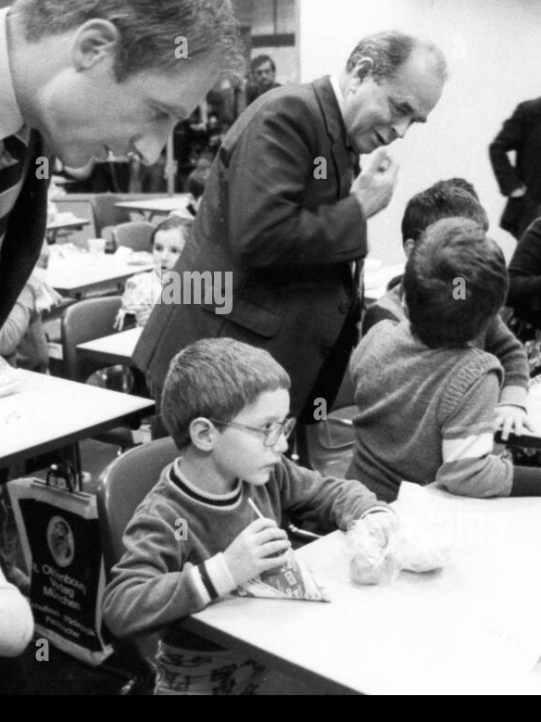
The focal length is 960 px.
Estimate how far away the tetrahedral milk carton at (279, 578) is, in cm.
134.7
